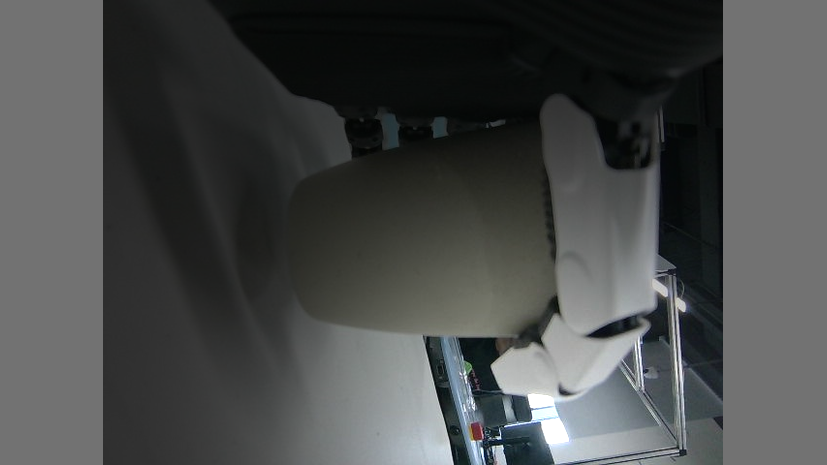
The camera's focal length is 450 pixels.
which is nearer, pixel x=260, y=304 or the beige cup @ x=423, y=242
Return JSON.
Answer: {"estimate": "beige cup @ x=423, y=242"}
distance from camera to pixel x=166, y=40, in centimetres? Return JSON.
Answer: {"estimate_cm": 12.4}
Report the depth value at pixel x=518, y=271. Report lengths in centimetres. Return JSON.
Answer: {"estimate_cm": 10.4}
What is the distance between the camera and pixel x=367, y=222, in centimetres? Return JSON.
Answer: {"estimate_cm": 11.9}
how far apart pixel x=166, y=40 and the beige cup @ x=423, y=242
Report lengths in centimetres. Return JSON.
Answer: {"estimate_cm": 9.1}
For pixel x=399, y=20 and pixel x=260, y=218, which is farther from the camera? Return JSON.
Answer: {"estimate": "pixel x=260, y=218"}
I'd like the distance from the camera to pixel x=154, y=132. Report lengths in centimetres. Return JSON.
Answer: {"estimate_cm": 11.1}
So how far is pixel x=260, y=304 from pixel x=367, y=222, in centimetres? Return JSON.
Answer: {"estimate_cm": 5.5}
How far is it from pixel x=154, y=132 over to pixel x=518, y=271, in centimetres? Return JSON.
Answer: {"estimate_cm": 9.5}
